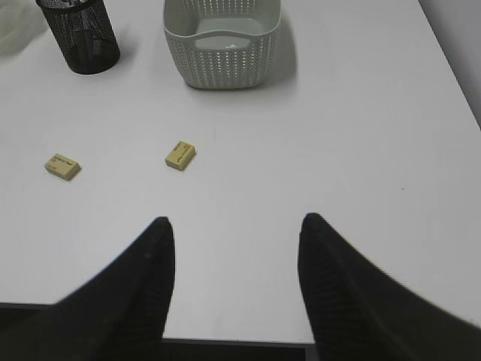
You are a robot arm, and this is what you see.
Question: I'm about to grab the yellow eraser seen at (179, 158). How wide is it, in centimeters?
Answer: About 2.4cm.

